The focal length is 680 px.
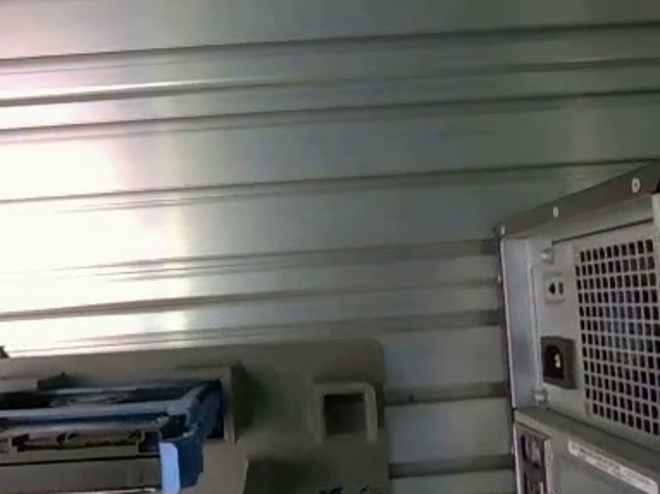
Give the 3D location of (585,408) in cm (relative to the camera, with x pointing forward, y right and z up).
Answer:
(31.3, 11.6, -7.4)

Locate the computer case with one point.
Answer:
(631, 365)

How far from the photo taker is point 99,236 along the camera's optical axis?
370 mm

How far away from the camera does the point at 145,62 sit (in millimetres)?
380

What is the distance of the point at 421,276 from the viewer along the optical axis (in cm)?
38.0

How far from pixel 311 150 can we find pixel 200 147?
6.1 centimetres

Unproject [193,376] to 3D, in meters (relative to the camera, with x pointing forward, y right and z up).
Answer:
(0.335, -0.068, -0.064)

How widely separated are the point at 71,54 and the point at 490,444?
318 millimetres

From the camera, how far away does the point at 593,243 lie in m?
0.30

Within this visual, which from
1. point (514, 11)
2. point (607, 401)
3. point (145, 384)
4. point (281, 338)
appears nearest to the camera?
point (607, 401)

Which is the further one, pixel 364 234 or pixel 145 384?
pixel 364 234

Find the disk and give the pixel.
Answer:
(45, 453)

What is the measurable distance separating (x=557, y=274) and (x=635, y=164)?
0.10 m

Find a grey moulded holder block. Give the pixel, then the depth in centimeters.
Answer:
(298, 419), 36.3 centimeters

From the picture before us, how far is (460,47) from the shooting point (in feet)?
1.29

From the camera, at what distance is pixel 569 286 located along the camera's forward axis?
1.063 feet

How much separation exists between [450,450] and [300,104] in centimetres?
20.8

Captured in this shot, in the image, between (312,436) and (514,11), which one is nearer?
(312,436)

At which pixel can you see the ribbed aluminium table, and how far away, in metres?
(267, 55), 0.385 metres

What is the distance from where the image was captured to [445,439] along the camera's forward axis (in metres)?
0.37

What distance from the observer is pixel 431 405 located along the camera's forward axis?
0.37 m
